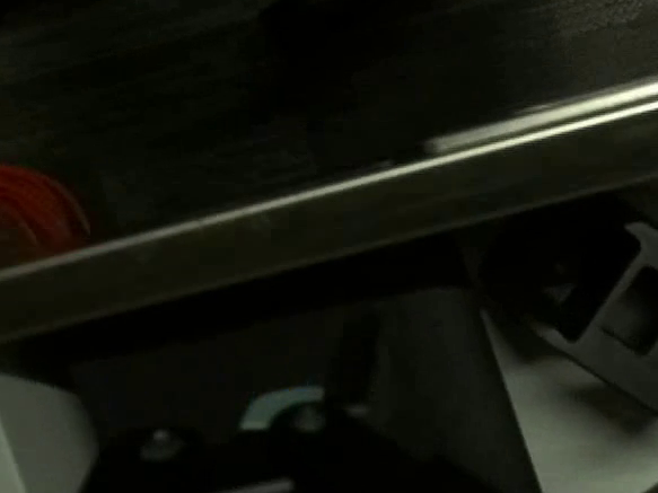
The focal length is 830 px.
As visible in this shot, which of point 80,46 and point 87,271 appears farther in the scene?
point 80,46

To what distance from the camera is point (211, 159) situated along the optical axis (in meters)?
1.111

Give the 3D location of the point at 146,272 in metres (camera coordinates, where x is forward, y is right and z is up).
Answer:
(0.229, -0.047, -0.007)

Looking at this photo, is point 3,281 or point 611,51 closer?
point 3,281

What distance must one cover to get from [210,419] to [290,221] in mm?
90

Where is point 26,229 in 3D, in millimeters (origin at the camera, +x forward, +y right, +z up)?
(1180, -397, 24)

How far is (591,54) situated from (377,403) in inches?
36.35

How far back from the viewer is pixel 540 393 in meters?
0.280

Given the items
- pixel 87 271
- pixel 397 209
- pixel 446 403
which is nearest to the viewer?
pixel 397 209

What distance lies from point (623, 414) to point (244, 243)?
0.482 feet

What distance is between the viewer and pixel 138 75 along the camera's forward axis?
111.2 cm

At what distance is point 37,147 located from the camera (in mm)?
1169

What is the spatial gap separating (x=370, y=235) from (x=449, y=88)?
0.835 m

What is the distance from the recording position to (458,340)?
10.25 inches

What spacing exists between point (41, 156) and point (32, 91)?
0.278ft

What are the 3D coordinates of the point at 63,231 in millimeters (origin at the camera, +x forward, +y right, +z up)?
(1168, -347, 20)

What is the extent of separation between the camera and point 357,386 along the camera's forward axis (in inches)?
5.06

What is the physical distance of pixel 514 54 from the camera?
0.985m

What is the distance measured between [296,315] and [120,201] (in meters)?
0.937

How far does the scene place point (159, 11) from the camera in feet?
3.564

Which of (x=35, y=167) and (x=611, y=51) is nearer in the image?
(x=611, y=51)

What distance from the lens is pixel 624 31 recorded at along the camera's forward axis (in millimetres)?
947

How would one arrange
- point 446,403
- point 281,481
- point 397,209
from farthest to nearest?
point 446,403 > point 397,209 > point 281,481
